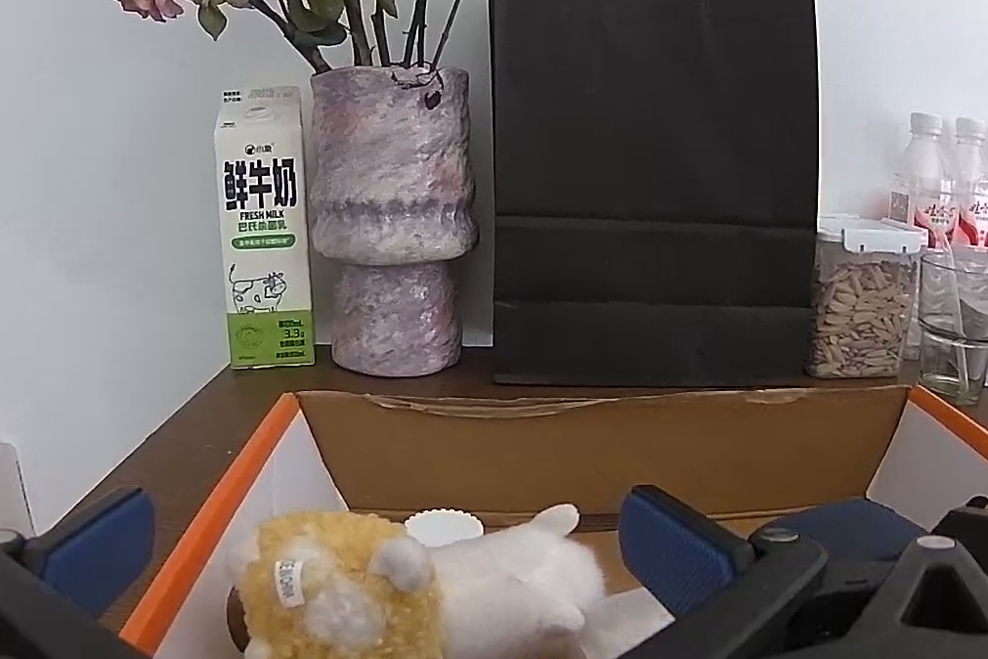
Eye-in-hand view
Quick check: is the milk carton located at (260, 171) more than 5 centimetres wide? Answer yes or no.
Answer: Yes
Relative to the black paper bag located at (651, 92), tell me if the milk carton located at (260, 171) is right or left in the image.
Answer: Left
